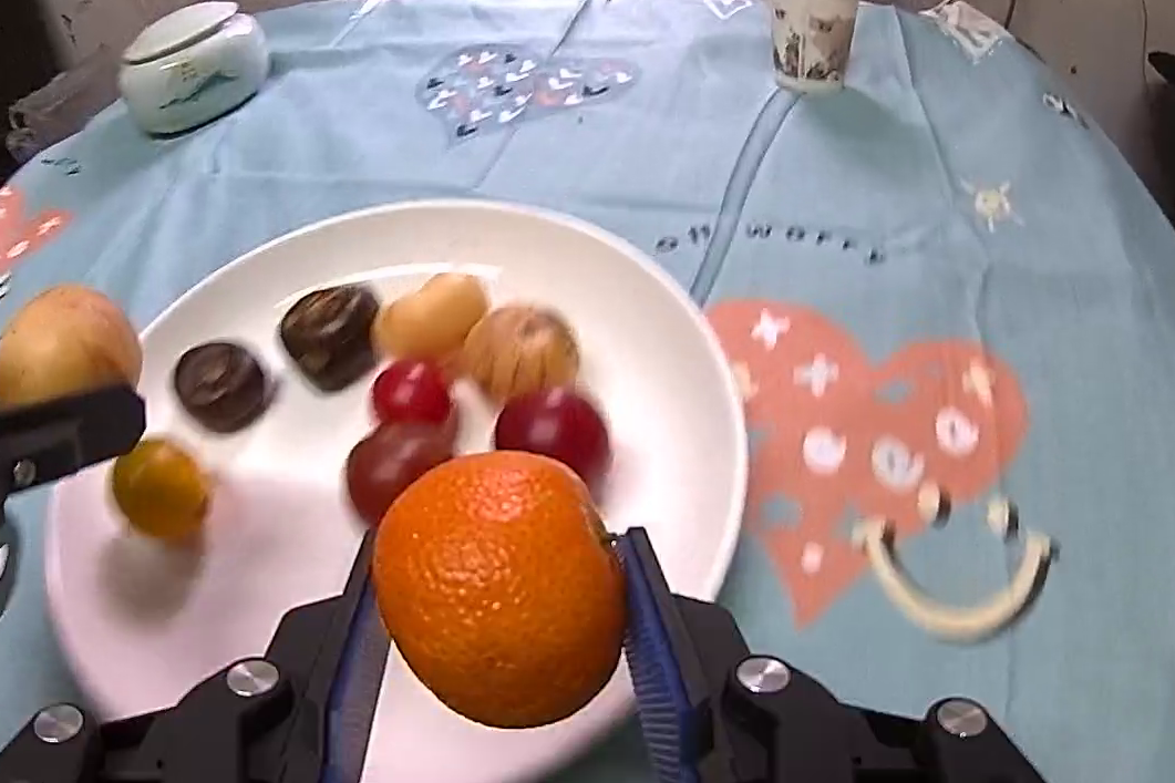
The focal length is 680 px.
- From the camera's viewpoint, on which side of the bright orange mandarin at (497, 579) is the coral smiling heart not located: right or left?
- Left.
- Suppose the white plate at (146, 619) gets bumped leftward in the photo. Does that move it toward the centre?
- No.
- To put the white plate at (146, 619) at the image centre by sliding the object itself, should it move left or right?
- Right.
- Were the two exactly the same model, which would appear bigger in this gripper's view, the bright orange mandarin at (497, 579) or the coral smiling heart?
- The bright orange mandarin.
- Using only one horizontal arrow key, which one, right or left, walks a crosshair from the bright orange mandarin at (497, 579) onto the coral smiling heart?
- Right.
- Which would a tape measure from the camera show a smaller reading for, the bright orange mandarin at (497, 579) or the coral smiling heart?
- The bright orange mandarin.
